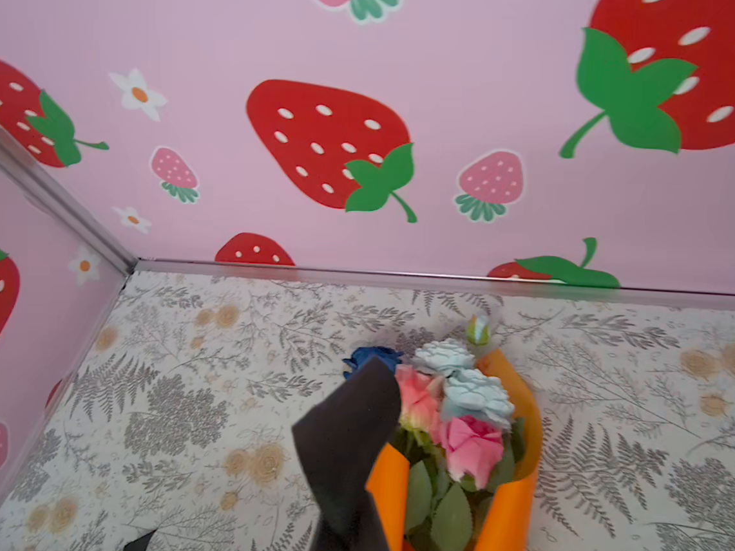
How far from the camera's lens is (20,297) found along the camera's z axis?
64.0 cm

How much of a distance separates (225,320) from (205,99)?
0.30 m

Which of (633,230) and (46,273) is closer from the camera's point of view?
(633,230)

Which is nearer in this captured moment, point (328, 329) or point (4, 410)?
point (328, 329)

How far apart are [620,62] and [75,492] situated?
28.92 inches

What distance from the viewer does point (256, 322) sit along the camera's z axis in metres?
0.62

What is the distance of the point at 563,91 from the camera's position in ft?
1.19

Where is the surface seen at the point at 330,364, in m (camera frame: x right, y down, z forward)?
(-0.049, 0.106, 0.553)

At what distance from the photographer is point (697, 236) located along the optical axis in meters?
0.45

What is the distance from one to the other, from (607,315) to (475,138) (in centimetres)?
24.6

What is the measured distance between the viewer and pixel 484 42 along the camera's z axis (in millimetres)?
346

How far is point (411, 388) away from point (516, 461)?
4.41 inches

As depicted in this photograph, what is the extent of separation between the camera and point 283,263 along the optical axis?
2.227 feet

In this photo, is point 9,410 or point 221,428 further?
point 9,410

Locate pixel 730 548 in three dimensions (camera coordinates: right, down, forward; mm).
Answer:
(295, 209, 369)

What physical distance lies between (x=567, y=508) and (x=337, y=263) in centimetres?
39.1

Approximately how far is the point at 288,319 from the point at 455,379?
0.872 ft

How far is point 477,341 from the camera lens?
48.8 cm

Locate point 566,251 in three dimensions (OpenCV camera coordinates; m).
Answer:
(0.225, -0.026, 0.504)

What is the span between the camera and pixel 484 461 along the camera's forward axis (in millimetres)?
383

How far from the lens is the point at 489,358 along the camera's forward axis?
18.98 inches

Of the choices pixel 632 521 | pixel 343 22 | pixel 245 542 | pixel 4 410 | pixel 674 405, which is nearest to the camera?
pixel 343 22

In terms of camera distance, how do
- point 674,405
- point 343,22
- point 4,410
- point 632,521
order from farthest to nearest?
1. point 4,410
2. point 674,405
3. point 632,521
4. point 343,22
